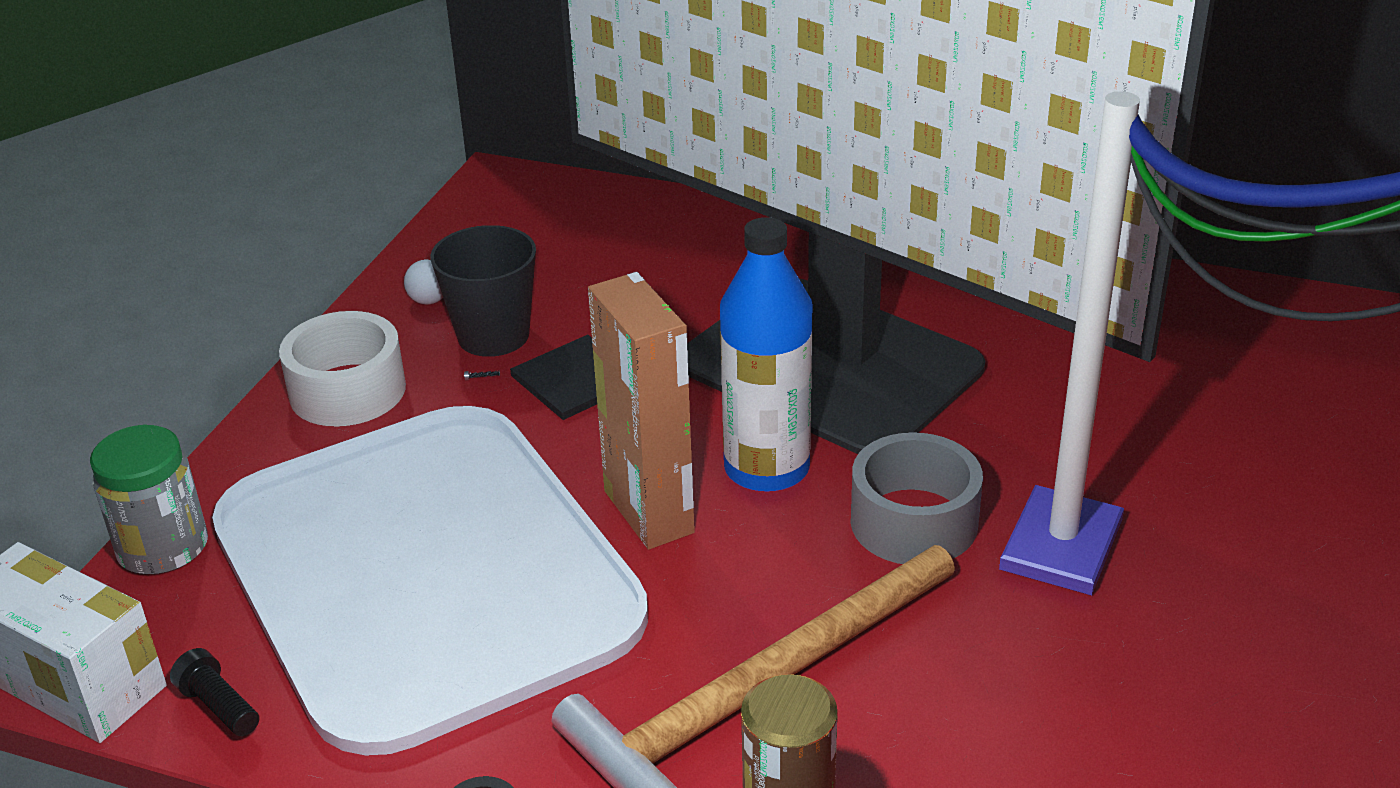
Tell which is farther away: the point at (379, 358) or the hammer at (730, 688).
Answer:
the point at (379, 358)
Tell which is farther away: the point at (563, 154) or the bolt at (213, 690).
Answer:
the point at (563, 154)
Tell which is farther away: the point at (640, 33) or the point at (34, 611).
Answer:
the point at (640, 33)
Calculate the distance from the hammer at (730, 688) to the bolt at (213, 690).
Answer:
around 34 cm
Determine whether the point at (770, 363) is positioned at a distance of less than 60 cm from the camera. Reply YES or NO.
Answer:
NO
